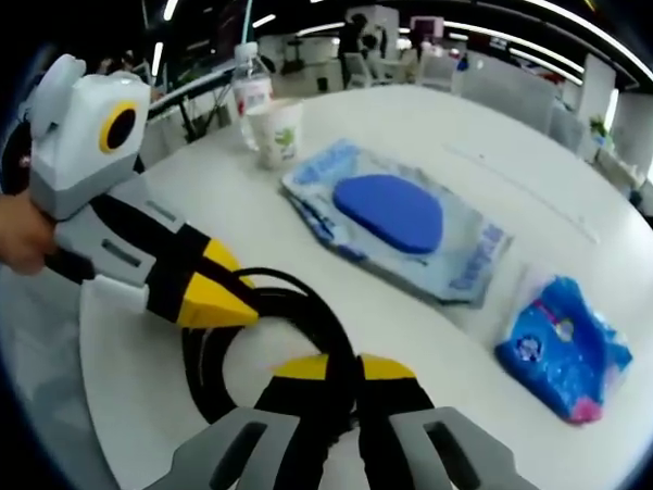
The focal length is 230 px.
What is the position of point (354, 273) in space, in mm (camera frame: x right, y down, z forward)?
(20, 20, 165)

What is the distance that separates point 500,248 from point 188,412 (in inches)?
9.99

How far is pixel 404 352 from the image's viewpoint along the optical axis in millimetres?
122

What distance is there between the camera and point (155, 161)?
127.5 cm

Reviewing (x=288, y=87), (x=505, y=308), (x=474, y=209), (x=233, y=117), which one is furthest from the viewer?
(x=288, y=87)

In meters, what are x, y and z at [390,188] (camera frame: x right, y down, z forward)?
(0.060, -0.054, 0.209)

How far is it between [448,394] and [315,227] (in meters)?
0.158

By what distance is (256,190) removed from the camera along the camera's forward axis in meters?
0.252

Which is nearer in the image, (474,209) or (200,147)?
(474,209)

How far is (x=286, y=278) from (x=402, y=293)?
7.8 centimetres

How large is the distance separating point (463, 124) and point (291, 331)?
530 mm

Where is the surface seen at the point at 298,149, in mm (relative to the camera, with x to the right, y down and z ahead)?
(-36, -119, 268)

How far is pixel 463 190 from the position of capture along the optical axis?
0.738ft

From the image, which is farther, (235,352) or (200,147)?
(200,147)

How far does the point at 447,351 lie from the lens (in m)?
0.117

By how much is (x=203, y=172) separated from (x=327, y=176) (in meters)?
0.214

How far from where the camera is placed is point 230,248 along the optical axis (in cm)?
19.4

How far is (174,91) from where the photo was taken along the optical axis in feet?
1.151

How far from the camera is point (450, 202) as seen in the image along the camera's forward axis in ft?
0.633

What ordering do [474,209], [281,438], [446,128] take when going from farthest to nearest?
1. [446,128]
2. [474,209]
3. [281,438]

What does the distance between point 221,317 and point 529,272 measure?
0.238m

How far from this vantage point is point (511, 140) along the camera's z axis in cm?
35.7
